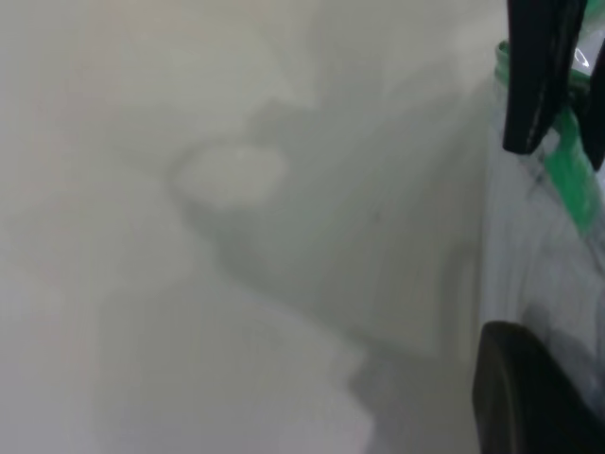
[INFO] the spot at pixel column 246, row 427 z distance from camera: 22.9 centimeters.
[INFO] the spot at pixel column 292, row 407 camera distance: 23.3 centimeters.
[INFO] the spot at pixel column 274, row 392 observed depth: 23.5 centimeters.
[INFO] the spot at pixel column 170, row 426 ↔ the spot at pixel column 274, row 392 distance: 4.2 centimeters.
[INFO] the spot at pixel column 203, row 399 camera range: 23.4 centimeters.
